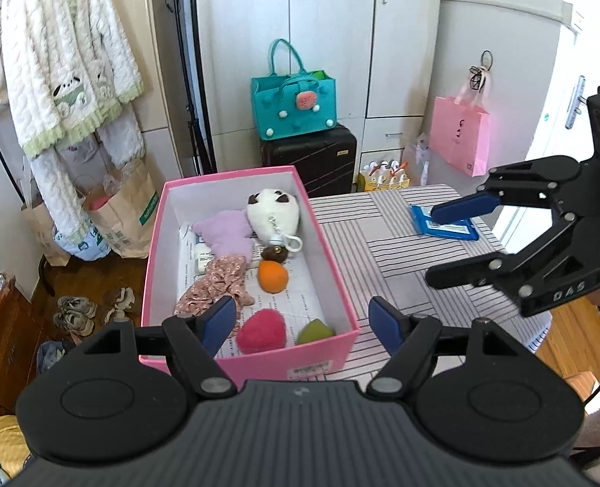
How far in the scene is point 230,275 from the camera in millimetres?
363

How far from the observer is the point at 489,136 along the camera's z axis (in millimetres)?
864

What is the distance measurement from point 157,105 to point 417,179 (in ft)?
4.159

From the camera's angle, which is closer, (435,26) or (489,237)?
(489,237)

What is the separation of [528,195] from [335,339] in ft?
0.640

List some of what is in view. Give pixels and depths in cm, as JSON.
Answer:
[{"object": "striped desk", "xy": [395, 266], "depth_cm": 44.1}, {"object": "pink box", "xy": [259, 363], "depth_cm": 24.3}, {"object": "paper sheet", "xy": [298, 293], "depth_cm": 39.8}]

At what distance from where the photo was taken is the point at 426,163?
1296 millimetres

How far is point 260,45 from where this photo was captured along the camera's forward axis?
0.873 meters

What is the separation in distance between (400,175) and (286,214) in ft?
3.724

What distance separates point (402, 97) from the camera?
46.29 inches

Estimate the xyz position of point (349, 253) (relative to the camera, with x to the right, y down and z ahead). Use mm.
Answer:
(79, 15, 460)

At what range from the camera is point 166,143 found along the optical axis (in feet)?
3.762

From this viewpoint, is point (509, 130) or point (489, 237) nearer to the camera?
point (489, 237)

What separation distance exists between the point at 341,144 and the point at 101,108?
0.857 metres

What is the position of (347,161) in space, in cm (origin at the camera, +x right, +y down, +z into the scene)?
(18.5, -31.9, 108.9)

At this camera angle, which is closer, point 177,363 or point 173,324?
point 177,363

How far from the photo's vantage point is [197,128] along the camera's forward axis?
1.252 meters

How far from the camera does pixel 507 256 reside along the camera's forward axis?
0.433 ft
